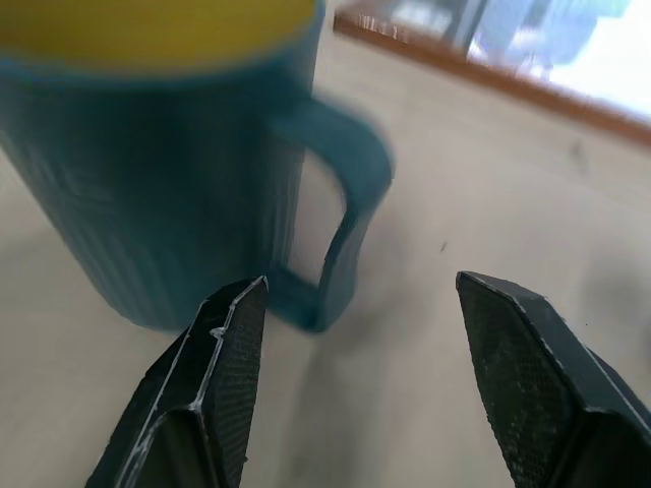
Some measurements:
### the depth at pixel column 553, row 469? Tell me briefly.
It's roughly 6.0 cm from the lens.

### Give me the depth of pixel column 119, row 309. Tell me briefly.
Maybe 12.4 cm.

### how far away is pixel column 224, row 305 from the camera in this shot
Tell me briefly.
Somewhere near 7.7 cm.

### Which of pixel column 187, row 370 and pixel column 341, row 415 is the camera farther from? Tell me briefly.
That's pixel column 341, row 415.

